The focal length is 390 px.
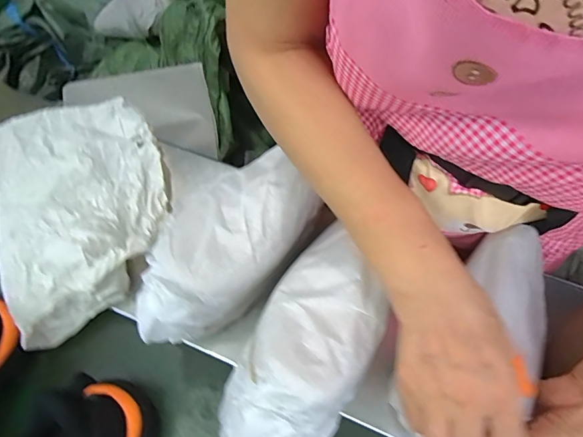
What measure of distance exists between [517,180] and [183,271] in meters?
0.27

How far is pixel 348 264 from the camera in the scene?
33.5 cm

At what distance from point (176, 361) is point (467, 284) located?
358mm

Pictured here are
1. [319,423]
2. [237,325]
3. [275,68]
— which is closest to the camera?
[275,68]

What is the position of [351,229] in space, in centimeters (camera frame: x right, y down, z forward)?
(4.0, 0.7, 26.1)

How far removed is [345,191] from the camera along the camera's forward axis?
26.2 cm

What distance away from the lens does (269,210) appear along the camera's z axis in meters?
0.37

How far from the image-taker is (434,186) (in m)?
0.32

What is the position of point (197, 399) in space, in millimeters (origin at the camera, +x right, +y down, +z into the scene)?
(-105, 203, 447)

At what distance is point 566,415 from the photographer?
11.21 inches

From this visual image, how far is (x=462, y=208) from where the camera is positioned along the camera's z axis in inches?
13.14

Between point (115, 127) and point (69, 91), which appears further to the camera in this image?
point (69, 91)

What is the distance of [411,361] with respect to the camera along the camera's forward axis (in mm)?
262

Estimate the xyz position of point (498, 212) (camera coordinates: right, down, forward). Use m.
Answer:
(0.178, -0.005, 0.328)

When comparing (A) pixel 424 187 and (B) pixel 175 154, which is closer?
(A) pixel 424 187

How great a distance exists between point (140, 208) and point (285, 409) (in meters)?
0.35

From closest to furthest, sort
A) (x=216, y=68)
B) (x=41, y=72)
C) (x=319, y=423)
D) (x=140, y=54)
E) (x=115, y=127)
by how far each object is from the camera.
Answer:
(x=319, y=423) < (x=115, y=127) < (x=216, y=68) < (x=140, y=54) < (x=41, y=72)

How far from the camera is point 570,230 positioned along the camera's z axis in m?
0.35

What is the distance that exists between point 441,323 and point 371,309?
2.87 inches

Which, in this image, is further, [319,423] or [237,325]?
[237,325]

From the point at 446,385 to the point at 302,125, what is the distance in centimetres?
19.2

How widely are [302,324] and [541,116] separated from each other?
0.713 feet

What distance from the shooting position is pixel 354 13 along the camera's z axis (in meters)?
0.18
